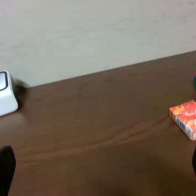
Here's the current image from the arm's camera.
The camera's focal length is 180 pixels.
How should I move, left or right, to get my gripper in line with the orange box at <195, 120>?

Aligning the TCP with the orange box at <195, 120> requires a shift to the right.

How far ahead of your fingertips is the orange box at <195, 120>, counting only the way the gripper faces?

Measured along the approach axis, the fingertips are short of the orange box at <195, 120> by 18.8 cm.

